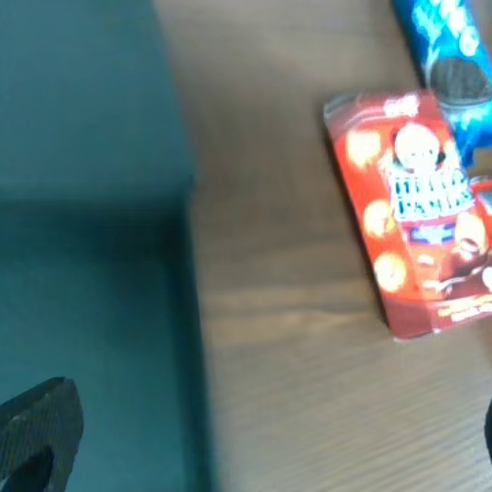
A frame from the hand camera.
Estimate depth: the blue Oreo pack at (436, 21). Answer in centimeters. 31.4 cm
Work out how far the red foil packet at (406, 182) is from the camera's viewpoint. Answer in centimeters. 26.1 cm
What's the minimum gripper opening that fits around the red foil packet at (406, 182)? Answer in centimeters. 7.2 cm
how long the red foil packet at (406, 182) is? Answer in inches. 5.7 in
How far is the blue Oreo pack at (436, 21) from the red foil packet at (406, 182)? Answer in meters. 0.138 m
